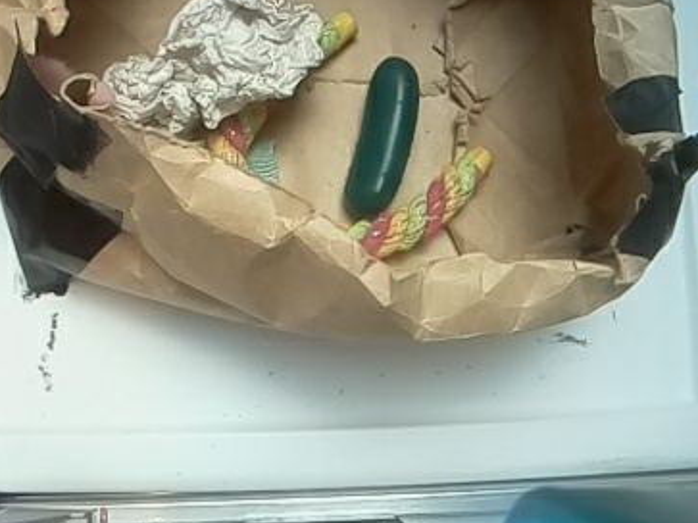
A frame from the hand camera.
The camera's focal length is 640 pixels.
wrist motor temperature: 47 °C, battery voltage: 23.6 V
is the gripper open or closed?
can't tell, it isn't clearly visible
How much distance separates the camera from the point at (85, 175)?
20.6 cm
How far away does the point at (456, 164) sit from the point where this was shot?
30.4 cm
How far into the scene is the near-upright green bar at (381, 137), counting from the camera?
29.5 cm
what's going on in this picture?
an open brown container with black tape on it sits on a white surface, holding a dark green rounded bar, colorful twisted rope-like pieces and a crumpled whitish wad.
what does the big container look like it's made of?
brown paper
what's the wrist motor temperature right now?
the wrist motor is at 47 °c.
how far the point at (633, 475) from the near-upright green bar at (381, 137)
19.2 cm
